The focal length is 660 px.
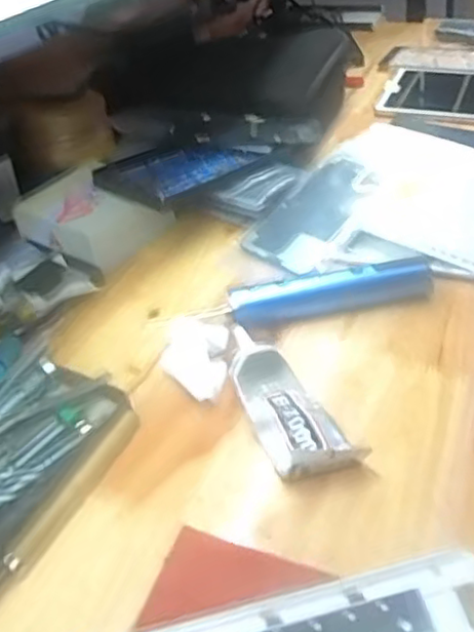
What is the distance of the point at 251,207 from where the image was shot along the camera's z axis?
58.7cm

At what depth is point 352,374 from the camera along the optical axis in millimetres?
459

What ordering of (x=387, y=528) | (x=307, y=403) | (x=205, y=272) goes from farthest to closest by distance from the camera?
(x=205, y=272), (x=307, y=403), (x=387, y=528)

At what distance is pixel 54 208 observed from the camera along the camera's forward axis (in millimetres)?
586

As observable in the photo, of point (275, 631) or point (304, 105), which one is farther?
point (304, 105)

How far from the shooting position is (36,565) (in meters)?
0.386

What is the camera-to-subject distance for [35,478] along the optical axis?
409mm

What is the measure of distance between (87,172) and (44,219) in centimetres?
6.2

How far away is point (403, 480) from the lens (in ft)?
1.300

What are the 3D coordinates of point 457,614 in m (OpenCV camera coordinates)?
(0.100, 0.128, 0.332)

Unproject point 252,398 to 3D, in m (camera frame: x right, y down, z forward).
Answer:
(0.011, 0.047, 0.444)

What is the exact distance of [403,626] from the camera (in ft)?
1.086

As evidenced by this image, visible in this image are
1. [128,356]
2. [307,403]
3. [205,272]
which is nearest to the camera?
[307,403]

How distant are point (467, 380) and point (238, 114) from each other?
37.7cm

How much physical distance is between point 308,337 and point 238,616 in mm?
199

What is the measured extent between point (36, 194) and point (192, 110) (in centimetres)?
19.8

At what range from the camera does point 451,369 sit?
454 millimetres

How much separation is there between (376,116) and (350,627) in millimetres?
577

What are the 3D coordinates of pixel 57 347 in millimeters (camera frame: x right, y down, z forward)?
(-132, 17, 514)

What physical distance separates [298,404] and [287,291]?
0.093 metres

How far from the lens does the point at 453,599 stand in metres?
0.337

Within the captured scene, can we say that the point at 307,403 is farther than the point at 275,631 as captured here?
Yes

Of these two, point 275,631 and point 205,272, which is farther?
point 205,272
